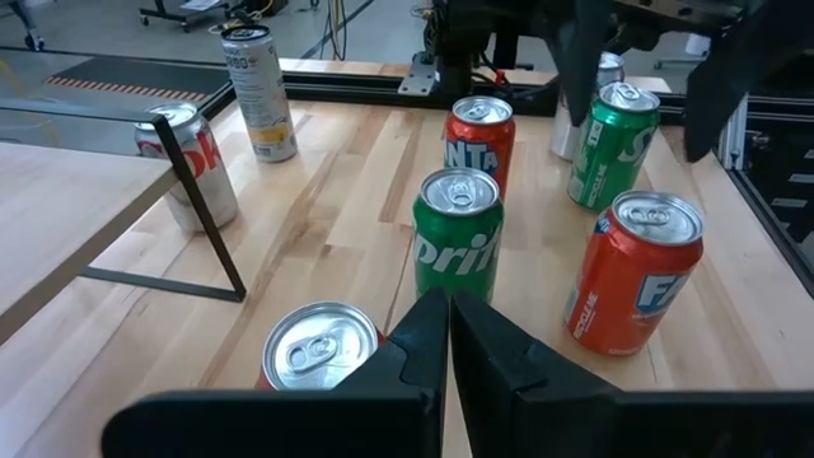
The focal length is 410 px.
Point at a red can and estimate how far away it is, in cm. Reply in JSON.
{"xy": [318, 353], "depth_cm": 19.3}
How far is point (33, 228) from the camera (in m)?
0.225
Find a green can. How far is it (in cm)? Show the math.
Position in the image: (459, 229)
Endpoints: (414, 230), (499, 236)
Apparent span = √((499 - 414)² + (236 - 230)²) = 85 px
Physical span ≈ 5.9 cm
Distance from the camera = focal length × physical span / apparent span = 410 × 5.9 / 85 = 28.5 cm
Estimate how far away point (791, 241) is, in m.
0.412
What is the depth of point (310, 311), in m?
0.213
